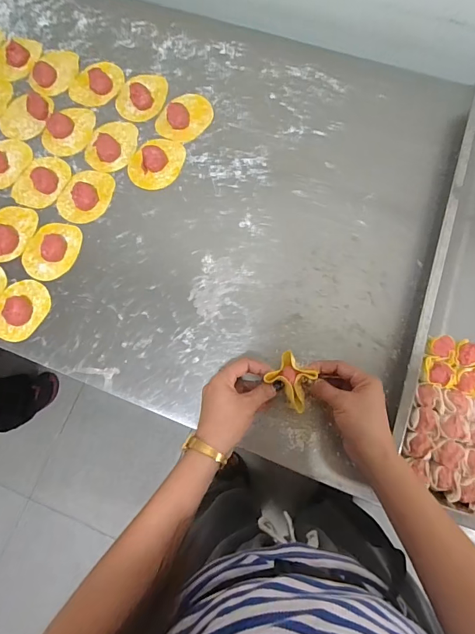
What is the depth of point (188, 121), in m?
0.591
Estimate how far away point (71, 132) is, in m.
0.597
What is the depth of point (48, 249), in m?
0.536
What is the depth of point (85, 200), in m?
0.554
